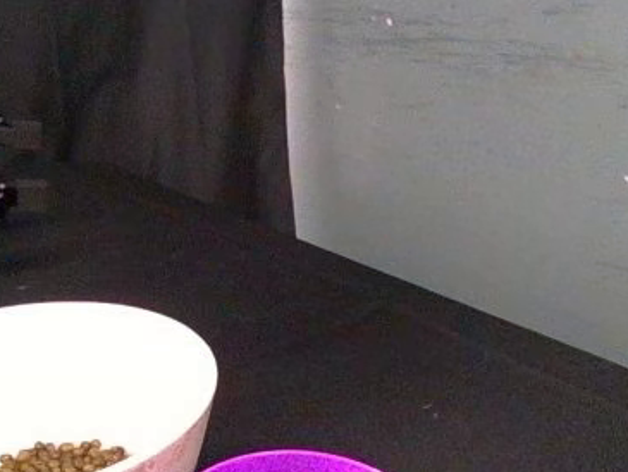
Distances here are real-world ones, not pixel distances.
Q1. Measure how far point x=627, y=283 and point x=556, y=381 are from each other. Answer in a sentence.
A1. A string stretched from point x=627, y=283 to point x=556, y=381 would measure 35.6 cm.

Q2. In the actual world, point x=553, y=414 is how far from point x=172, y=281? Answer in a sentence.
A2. Measured in 3D, the distance from point x=553, y=414 to point x=172, y=281 is 28.2 cm.

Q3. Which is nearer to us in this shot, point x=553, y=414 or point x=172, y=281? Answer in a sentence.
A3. Between point x=172, y=281 and point x=553, y=414, the nearer to the camera turns out to be point x=553, y=414.

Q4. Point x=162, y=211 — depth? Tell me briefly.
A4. Point x=162, y=211 appears at a camera distance of 68.2 cm.

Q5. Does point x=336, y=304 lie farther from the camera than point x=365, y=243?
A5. no

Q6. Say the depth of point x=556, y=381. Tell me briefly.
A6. The image puts point x=556, y=381 at a depth of 39.0 cm.

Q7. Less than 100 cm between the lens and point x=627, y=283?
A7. yes

